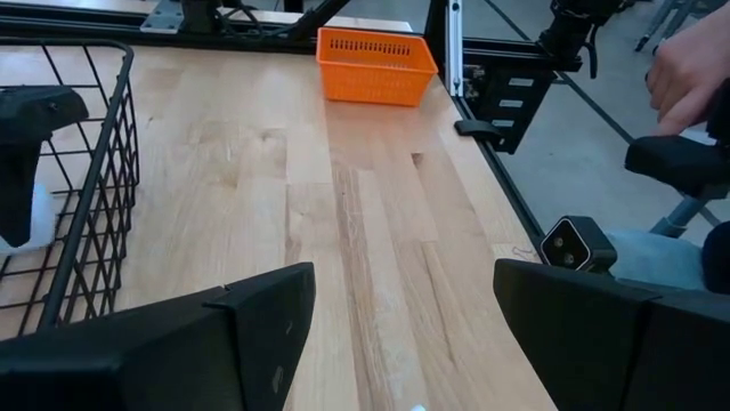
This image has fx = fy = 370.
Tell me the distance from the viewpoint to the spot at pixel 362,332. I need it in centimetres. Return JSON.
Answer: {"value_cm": 27.0}
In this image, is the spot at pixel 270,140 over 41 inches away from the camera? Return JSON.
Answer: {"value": false}
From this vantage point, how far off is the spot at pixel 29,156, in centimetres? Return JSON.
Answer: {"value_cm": 23.8}
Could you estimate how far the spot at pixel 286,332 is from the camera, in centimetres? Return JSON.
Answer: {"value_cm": 8.3}
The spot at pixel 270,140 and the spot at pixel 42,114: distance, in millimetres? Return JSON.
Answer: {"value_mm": 229}
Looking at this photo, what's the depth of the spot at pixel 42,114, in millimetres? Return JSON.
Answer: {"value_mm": 196}
